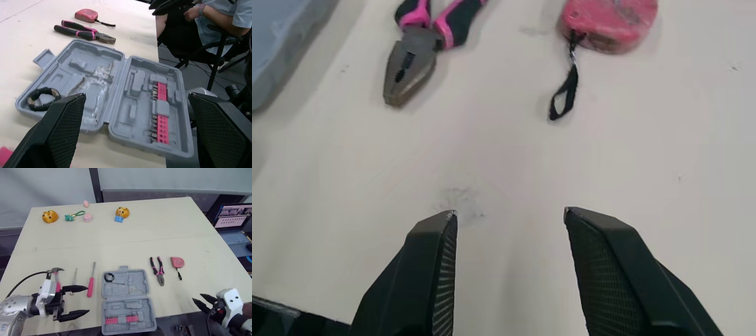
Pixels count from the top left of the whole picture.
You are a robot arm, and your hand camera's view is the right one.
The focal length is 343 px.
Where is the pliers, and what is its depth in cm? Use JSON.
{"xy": [426, 38], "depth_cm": 22.0}
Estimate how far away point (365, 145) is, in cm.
20.3
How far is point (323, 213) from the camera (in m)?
0.187
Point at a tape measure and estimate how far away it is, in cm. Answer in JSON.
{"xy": [609, 10], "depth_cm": 23.2}
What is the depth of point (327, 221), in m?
0.186
